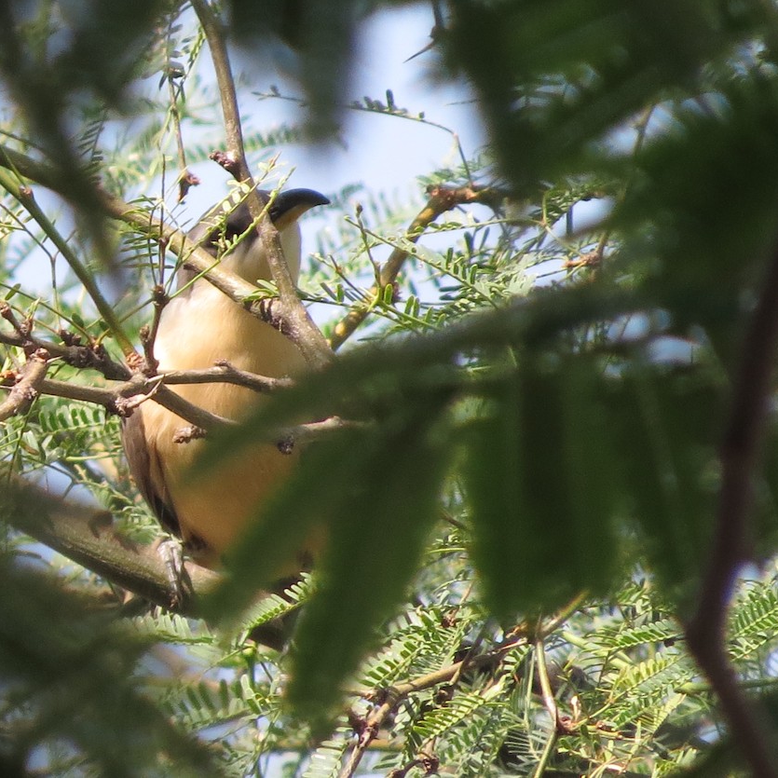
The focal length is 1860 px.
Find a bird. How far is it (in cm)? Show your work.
Pixel: (205, 347)
Endpoints: (184, 551), (258, 192)
Size in the image = sqrt((258 - 184)**2 + (551 - 192)**2) = 367 px
Actual size ~ 14.5 cm
Depth = focal length * actual size / size in the image = 1860 * 14.5 / 367 = 73.5 cm
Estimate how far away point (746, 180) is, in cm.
38.0
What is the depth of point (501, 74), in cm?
35.6
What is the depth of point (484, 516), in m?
0.386
